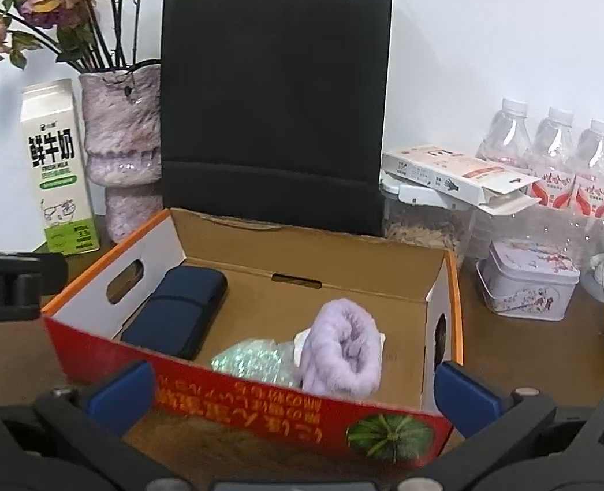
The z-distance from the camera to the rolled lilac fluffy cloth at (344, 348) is 30.6cm.
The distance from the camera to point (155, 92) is 46.4cm.
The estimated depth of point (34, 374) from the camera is 33.2cm.
